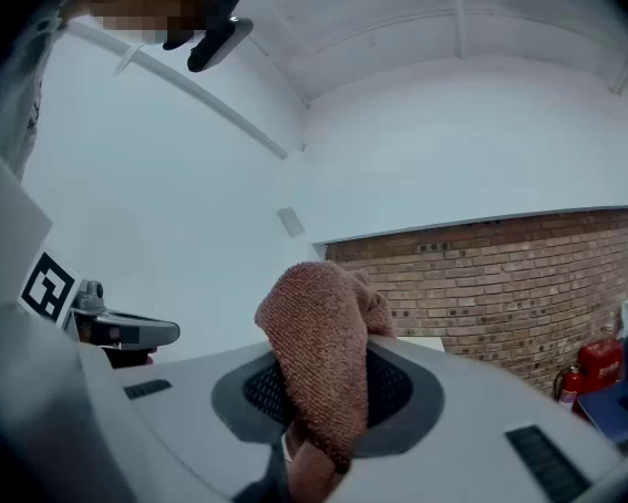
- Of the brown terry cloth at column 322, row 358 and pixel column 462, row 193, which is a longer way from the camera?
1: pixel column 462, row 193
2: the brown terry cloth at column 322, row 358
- 1
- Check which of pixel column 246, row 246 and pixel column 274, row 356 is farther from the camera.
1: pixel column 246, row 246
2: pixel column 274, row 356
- 1
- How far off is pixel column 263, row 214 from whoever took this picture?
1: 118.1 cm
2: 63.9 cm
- 1
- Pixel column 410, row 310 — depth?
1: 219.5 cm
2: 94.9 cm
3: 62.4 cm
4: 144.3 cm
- 2
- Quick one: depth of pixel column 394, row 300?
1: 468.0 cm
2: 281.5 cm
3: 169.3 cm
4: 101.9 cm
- 4
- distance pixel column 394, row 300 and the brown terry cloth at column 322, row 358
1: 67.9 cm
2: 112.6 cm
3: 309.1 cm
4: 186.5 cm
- 2
